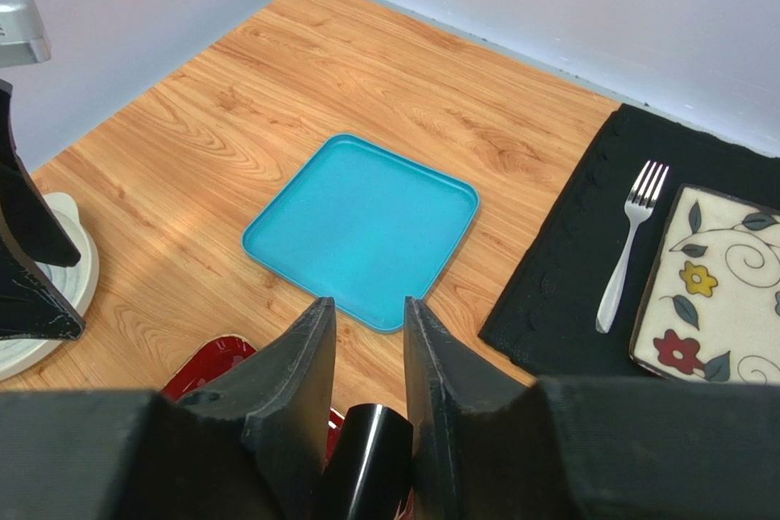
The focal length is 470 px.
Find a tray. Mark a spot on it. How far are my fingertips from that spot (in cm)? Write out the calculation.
Where the fingertips would meet: pixel (365, 312), depth ≈ 14.9 cm
Tray: pixel (359, 230), depth ≈ 47.0 cm
Forward = object depth − fingertip depth = 47.0 − 14.9 = 32.1 cm
Right of the fingertips ≈ -0.7 cm
Down from the fingertips ≈ -4.6 cm
Distance = √(forward² + right² + down²) = √(32.1² + (-0.7)² + (-4.6)²) = 32.4 cm
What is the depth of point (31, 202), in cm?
28.7
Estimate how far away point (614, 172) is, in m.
0.487
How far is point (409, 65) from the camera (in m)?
0.601
